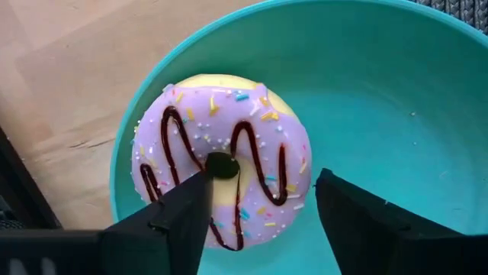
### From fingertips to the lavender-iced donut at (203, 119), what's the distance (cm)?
4.0 cm

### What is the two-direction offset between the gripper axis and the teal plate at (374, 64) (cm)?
right by 4.6 cm, up by 5.0 cm

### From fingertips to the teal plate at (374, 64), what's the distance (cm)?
7.0 cm

